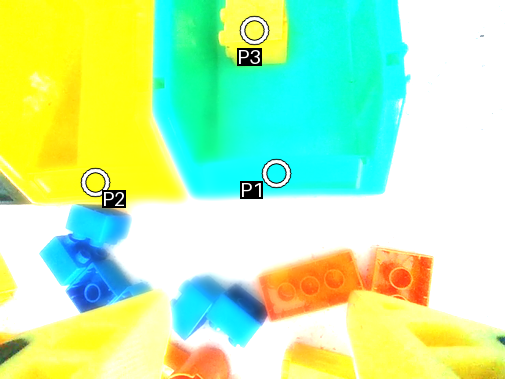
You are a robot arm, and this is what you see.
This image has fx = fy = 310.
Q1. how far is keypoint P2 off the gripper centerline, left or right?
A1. Approximately 4.3 inches to the left.

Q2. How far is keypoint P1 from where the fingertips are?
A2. approx 3.9 inches

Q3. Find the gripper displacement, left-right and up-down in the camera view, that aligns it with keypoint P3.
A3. It needs 0.1 inches to the left and 3.1 inches up.

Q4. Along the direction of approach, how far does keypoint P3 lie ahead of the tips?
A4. 6.1 inches more.

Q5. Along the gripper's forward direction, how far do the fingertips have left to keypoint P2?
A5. 4.7 inches in the pointing direction.

